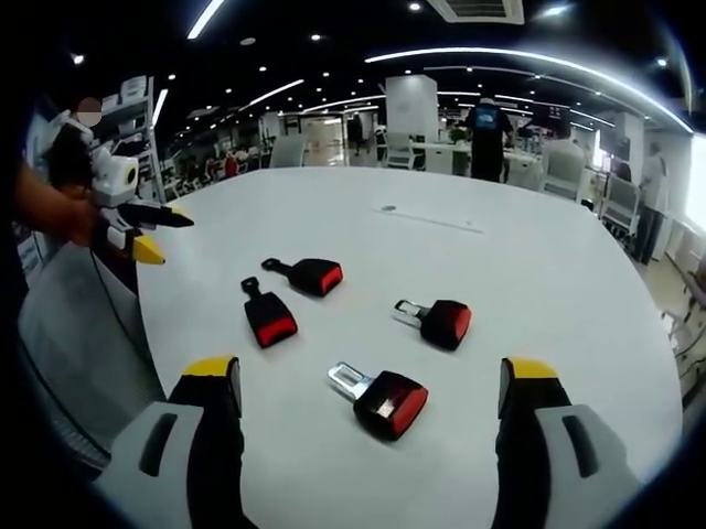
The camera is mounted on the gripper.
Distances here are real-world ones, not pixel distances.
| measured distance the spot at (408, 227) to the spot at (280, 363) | 38.3 cm |
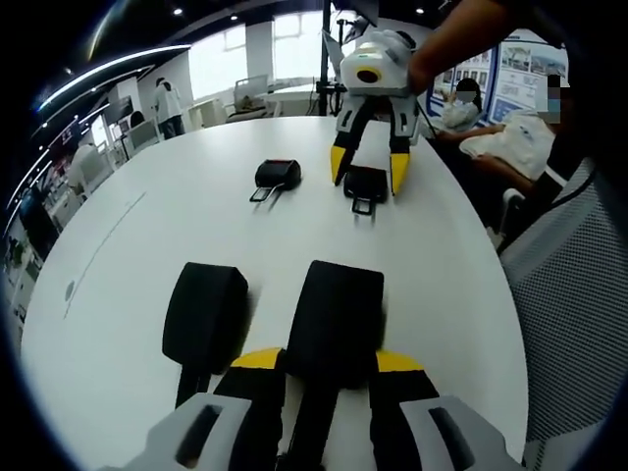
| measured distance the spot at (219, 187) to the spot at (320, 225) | 17.6 cm |
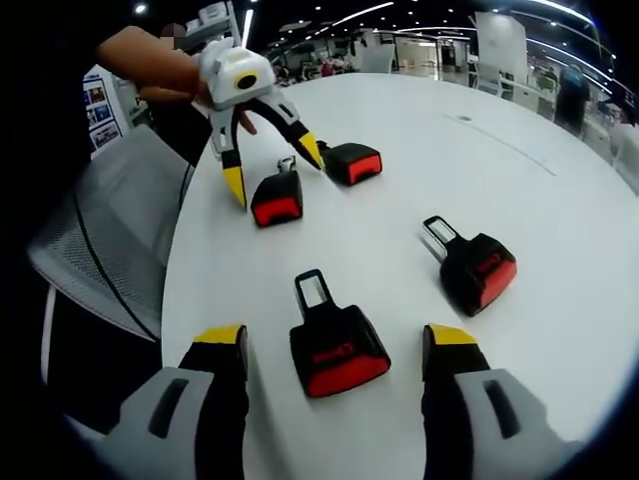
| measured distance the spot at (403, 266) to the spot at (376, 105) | 52.0 cm |
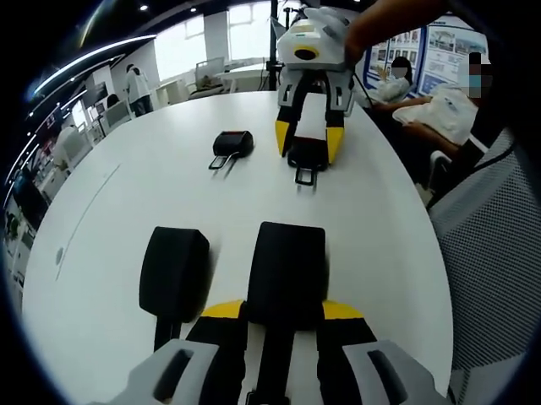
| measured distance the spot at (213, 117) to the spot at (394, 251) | 45.0 cm |
